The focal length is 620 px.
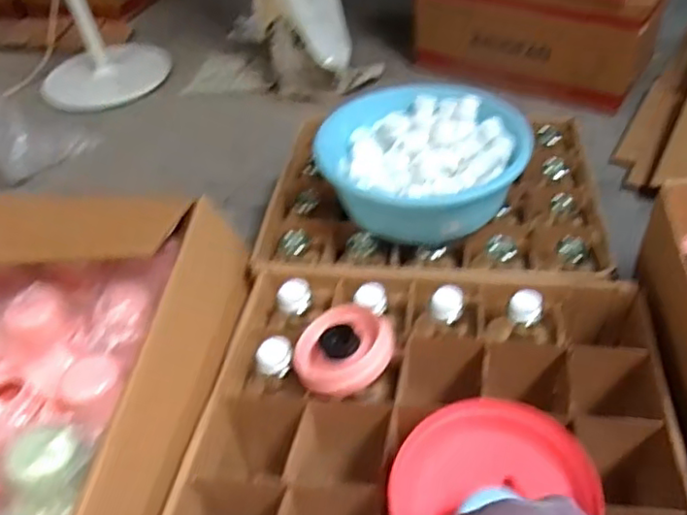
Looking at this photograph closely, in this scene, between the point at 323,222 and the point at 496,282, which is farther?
the point at 323,222

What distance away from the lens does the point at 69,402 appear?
34.19 inches

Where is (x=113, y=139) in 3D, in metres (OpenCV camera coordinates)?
(-0.669, -0.347, 1.916)

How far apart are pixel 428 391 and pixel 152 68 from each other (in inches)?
64.31

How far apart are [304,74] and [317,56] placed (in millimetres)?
103

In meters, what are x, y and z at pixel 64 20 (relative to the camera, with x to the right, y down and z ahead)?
(-0.889, -0.762, 2.117)

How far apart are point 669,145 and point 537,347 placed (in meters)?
0.938

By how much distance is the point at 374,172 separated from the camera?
3.643ft

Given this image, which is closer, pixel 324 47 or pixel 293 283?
pixel 293 283

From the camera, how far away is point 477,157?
1082mm

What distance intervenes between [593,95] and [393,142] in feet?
3.301

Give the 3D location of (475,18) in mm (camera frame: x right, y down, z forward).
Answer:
(409, -737, 1890)

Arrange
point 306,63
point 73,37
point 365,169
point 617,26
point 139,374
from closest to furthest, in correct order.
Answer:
point 139,374 < point 365,169 < point 617,26 < point 306,63 < point 73,37

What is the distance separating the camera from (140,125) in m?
1.926

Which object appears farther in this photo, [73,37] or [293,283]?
[73,37]

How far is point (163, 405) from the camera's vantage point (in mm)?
839

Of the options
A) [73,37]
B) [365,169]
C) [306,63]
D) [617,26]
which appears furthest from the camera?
[73,37]

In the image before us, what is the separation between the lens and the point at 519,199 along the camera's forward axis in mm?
1202

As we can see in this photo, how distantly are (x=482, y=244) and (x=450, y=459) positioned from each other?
0.476 metres

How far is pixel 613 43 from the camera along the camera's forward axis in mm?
1712

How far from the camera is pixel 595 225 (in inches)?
44.22

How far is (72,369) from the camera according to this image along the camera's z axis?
0.898 meters

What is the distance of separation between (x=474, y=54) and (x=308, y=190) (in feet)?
3.424
